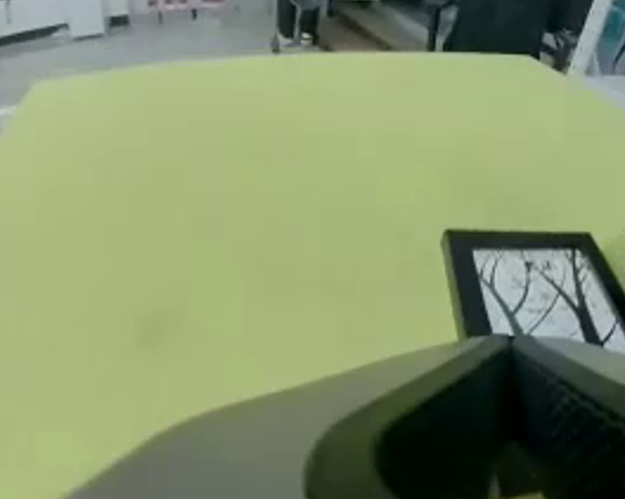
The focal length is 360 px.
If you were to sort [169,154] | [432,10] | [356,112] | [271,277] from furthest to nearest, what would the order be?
[432,10] > [356,112] > [169,154] > [271,277]

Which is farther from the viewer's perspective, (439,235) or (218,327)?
(439,235)

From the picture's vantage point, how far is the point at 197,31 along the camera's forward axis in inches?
114.59

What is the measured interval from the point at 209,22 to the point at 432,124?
3490 millimetres

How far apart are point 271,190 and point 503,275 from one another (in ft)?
0.575

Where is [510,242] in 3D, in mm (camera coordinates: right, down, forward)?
(126, 0, 213)

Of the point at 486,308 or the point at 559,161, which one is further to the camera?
the point at 559,161

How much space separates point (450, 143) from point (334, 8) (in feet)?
11.516

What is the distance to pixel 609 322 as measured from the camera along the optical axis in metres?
0.166

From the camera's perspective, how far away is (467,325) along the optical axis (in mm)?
184

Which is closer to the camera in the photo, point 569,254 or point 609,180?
point 569,254

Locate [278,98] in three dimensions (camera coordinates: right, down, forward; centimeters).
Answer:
(-4.4, -15.5, 38.1)

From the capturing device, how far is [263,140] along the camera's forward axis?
1.067 feet

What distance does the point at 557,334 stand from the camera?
0.169 metres

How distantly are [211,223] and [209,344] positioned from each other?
0.087 m

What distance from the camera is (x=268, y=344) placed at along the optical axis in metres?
0.200

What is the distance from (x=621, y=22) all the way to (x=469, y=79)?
5.742 m

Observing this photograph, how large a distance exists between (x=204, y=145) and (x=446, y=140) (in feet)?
0.725

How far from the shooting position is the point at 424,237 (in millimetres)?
242

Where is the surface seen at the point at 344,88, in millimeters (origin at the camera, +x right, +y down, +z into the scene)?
(27, -184, 403)

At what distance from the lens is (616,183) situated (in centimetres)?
27.1

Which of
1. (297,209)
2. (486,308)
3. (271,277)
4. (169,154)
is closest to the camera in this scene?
(486,308)

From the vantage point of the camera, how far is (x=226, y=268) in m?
0.234
